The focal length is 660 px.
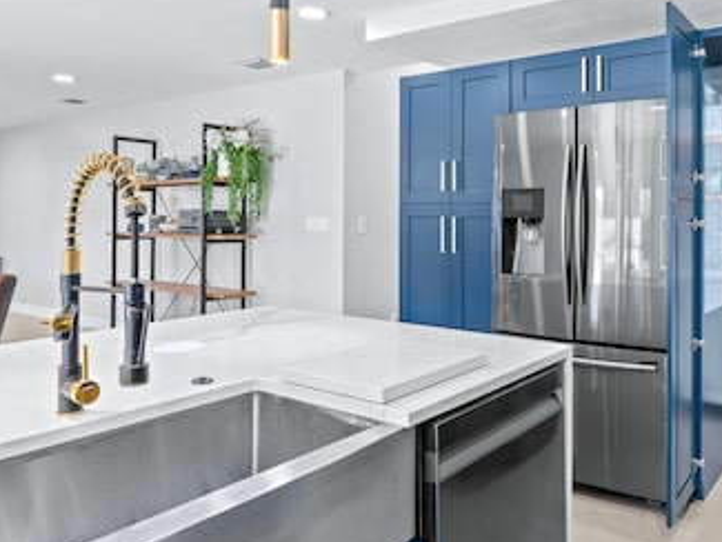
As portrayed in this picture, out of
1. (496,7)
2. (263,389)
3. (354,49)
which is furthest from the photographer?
(354,49)

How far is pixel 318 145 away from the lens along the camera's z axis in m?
5.42

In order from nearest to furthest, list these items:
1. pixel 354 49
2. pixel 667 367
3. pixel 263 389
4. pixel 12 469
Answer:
pixel 12 469, pixel 263 389, pixel 667 367, pixel 354 49

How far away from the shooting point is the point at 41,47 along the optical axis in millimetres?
4823

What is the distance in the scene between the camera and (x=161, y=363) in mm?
1772

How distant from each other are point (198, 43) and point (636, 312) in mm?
3360

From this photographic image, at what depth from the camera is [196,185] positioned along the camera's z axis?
6536mm

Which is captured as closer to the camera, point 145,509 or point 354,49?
point 145,509

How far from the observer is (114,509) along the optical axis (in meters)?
1.42

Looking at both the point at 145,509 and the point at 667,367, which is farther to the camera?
the point at 667,367

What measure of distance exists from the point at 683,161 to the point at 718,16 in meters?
0.99

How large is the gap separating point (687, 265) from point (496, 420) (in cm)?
166

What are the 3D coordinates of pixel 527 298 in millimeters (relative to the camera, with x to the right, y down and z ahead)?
(825, 132, 3172)

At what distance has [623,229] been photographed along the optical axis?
2805 millimetres

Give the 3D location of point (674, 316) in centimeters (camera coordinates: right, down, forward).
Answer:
(131, 19, 262)

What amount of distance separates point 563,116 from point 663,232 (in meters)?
0.73

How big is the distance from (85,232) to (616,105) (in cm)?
673

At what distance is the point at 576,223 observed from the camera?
2.96m

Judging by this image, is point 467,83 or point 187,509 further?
point 467,83

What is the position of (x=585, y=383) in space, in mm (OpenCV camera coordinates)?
(1040, 512, 2978)

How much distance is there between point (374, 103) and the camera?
5154 mm

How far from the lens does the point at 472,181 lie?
3.69 meters

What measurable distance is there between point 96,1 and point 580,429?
11.0 feet
